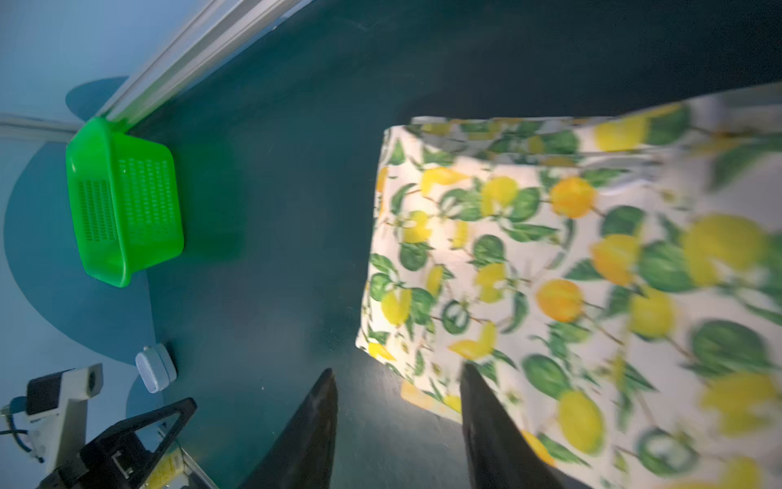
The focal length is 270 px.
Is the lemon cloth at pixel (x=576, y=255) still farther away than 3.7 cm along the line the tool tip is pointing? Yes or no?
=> Yes.
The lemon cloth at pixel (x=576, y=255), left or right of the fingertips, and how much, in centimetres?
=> About 9.4 cm to the right.
